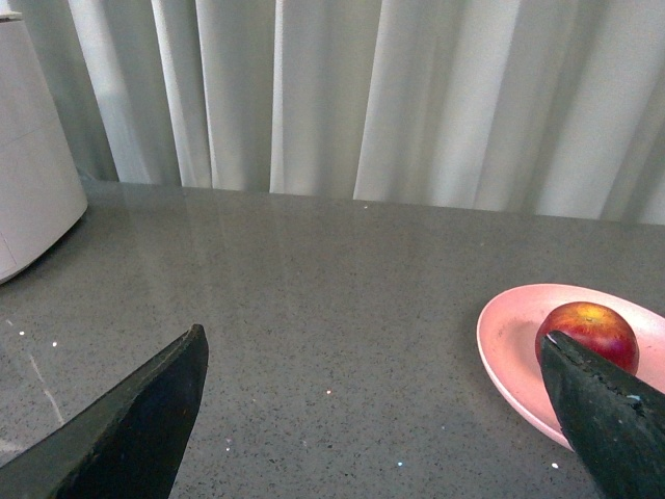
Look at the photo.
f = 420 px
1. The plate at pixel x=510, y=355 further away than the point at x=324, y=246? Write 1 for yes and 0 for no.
0
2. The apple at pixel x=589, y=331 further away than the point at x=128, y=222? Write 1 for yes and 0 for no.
0
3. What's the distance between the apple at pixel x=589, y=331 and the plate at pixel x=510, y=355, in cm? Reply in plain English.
distance from the apple at pixel x=589, y=331 to the plate at pixel x=510, y=355 is roughly 8.5 cm
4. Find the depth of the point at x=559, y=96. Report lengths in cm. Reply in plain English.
The camera sees the point at x=559, y=96 at a depth of 61.8 cm.
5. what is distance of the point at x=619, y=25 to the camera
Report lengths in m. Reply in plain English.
The point at x=619, y=25 is at a depth of 0.549 m.
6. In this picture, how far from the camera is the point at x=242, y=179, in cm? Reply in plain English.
The distance between the lens and the point at x=242, y=179 is 76.1 cm.
